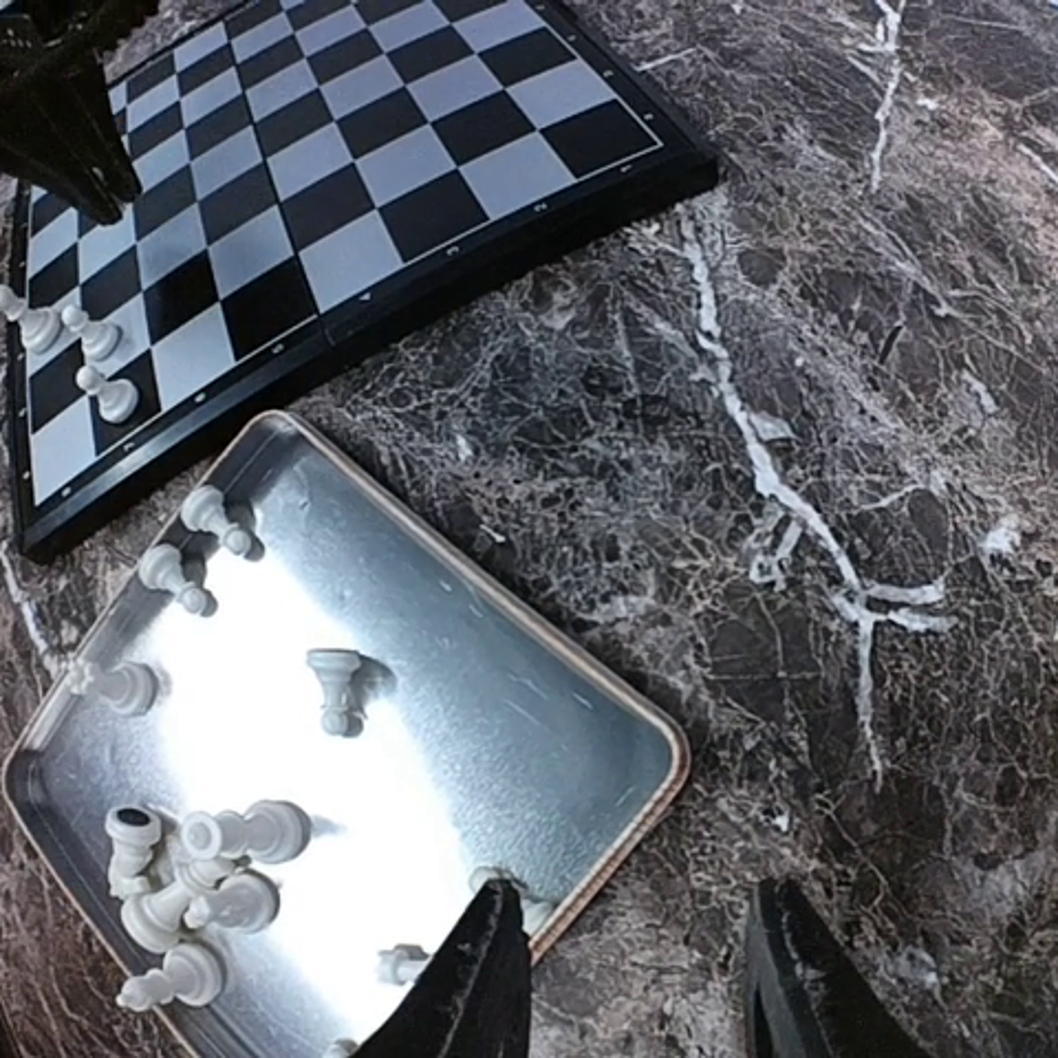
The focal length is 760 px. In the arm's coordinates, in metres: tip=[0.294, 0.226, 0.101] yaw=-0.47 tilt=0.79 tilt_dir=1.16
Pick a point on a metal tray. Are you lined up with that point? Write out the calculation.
Metal tray: pixel (505, 754)
Spot straight below the gripper: (660, 857)
Error right in the picture ≈ -0.040 m
Error up in the picture ≈ 0.027 m
Picture right, in the arm's axes = (cos(yaw), sin(yaw)) = (cos(-0.47), sin(-0.47)) = (0.892, -0.453)
Picture up, in the arm's axes = (-sin(yaw), cos(yaw)) = (0.453, 0.892)
Move = error right · picture right + error up · picture up = -0.040 · (0.892, -0.453) + 0.027 · (0.453, 0.892) = (-0.023, 0.042) m
Target = tip + move = (0.294, 0.226) + (-0.023, 0.042) = (0.271, 0.268) m
Length of the move = √((-0.023)² + 0.042²) = 0.048 m
Lined up (within 0.02 m)? 0.048 ≥ 0.02, so no
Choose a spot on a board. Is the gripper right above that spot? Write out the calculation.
Board: pixel (353, 166)
Spot straight below the gripper: (660, 857)
Error right in the picture ≈ -0.109 m
Error up in the picture ≈ 0.227 m
Picture right, in the arm's axes = (cos(yaw), sin(yaw)) = (cos(-0.47), sin(-0.47)) = (0.892, -0.453)
Picture up, in the arm's axes = (-sin(yaw), cos(yaw)) = (0.453, 0.892)
Move = error right · picture right + error up · picture up = -0.109 · (0.892, -0.453) + 0.227 · (0.453, 0.892) = (0.006, 0.252) m
Target = tip + move = (0.294, 0.226) + (0.006, 0.252) = (0.300, 0.478) m
Length of the move = √(0.006² + 0.252²) = 0.252 m
Lined up (within 0.02 m)? 0.252 ≥ 0.02, so no
